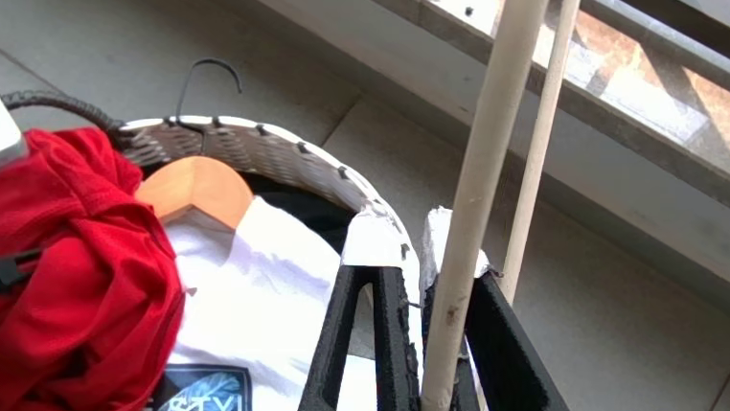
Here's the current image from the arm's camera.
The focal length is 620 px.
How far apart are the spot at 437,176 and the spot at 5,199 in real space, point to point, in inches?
Approximately 21.9 in

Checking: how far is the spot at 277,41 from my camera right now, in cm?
Approximately 92.3 cm

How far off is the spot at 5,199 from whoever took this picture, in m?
Approximately 0.408 m

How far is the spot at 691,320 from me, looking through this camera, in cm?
Approximately 76.8 cm

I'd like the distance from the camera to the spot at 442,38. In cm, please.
Approximately 64.6 cm

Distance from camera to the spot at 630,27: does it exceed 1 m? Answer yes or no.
No

